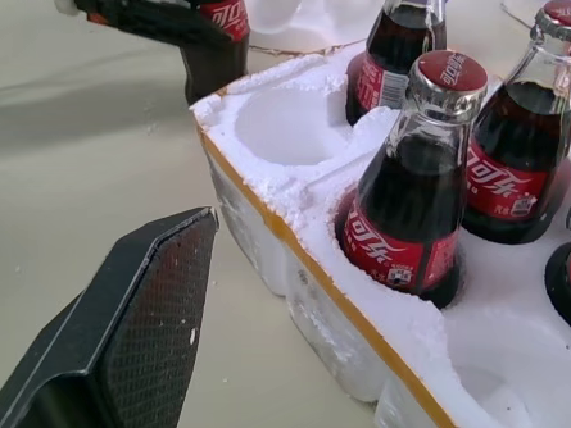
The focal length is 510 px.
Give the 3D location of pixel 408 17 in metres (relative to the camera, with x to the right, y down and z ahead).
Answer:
(0.070, -0.112, 0.279)

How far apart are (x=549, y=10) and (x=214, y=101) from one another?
17.6 cm

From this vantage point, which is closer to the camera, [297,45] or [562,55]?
[562,55]

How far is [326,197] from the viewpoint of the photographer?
10.16 inches

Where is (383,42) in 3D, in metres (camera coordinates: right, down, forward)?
(0.058, -0.101, 0.291)

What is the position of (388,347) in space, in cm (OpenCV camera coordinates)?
(4.2, 5.5, 20.8)

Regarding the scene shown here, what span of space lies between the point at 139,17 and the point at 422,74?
0.23 metres

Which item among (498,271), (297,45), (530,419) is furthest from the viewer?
(297,45)

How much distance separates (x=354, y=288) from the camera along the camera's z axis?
220 mm

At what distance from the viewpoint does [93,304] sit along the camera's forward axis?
0.220ft

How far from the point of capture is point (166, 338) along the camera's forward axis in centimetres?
7.6

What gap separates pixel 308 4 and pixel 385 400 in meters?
0.35

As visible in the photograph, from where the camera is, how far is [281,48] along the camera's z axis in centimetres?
48.8

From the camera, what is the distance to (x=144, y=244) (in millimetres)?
79

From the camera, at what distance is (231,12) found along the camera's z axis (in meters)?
0.36

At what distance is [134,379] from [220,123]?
0.750ft

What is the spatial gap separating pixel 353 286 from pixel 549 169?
0.12m

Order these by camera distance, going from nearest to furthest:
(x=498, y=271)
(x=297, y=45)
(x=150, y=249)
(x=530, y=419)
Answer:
(x=150, y=249), (x=530, y=419), (x=498, y=271), (x=297, y=45)

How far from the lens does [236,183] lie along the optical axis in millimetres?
269

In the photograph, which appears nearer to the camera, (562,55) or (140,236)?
(140,236)

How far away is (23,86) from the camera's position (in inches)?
17.93

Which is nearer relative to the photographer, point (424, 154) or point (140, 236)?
point (140, 236)

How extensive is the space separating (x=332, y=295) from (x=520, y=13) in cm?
48.6
